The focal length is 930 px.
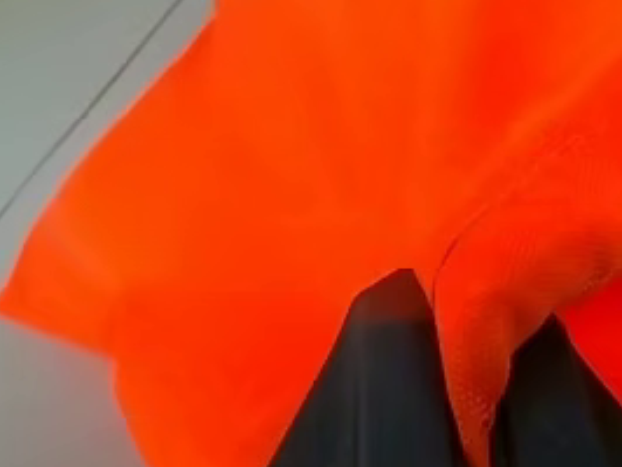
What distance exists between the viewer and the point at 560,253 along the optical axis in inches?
2.82

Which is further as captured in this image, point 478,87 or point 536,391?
point 478,87

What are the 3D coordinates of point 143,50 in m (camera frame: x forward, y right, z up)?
(0.289, -0.051, 0.057)

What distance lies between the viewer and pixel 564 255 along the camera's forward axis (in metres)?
0.072

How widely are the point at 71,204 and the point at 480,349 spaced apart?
146mm

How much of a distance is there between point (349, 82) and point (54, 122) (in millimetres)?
162

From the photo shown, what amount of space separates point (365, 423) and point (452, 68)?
2.98 inches

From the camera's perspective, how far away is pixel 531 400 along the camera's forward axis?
0.220 feet

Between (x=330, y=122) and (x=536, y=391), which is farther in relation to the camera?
(x=330, y=122)

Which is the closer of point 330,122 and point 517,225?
point 517,225

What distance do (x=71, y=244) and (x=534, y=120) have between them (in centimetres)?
11.4

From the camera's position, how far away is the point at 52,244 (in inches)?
7.82

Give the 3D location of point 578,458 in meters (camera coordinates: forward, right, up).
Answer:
(0.064, 0.019, -0.016)

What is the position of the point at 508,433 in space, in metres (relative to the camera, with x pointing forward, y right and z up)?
(0.066, 0.014, -0.014)

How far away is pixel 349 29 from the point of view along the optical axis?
0.492 feet

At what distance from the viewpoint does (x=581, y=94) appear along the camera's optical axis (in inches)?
4.10

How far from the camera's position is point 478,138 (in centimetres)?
12.2

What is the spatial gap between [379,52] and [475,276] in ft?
0.256

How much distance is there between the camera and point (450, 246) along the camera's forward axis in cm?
7.6

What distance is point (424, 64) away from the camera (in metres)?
0.134

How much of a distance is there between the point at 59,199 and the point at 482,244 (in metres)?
0.147
